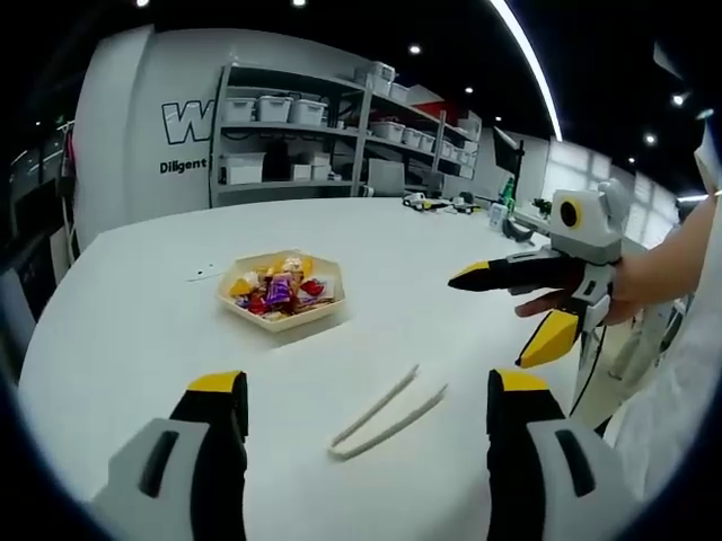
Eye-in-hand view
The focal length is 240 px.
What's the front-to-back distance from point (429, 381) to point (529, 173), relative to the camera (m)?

3.891 metres

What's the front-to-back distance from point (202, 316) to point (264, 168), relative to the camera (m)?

1.978 metres

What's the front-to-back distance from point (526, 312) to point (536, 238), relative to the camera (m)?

0.975 metres

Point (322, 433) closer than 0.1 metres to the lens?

no

